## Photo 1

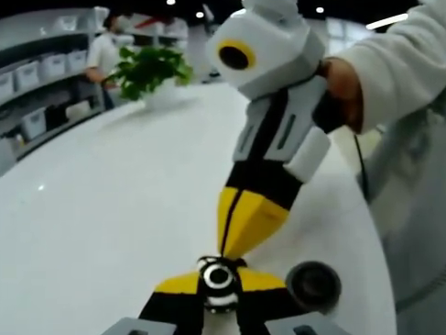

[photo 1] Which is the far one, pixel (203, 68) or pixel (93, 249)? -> pixel (203, 68)
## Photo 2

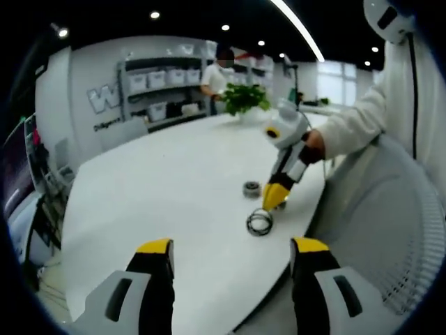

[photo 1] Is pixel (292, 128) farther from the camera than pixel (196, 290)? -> yes
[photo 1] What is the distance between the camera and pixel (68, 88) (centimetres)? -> about 189.2 cm
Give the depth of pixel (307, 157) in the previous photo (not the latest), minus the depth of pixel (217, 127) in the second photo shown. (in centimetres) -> -87.5 cm
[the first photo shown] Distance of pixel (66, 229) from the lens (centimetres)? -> about 18.1 cm
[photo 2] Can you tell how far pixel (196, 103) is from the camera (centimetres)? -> about 258.1 cm
